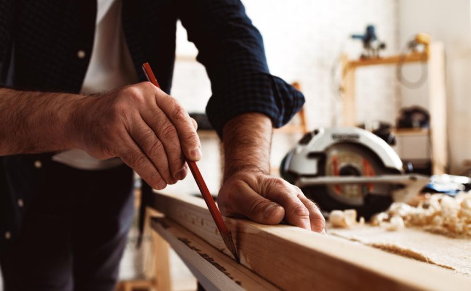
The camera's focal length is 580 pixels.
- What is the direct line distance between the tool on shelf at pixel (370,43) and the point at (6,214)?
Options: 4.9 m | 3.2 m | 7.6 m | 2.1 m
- 2.1 m
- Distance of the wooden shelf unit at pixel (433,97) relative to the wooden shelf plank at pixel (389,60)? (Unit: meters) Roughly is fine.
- 0.3 m
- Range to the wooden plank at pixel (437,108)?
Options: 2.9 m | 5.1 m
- 2.9 m
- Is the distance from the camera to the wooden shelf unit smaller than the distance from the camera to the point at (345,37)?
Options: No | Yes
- Yes
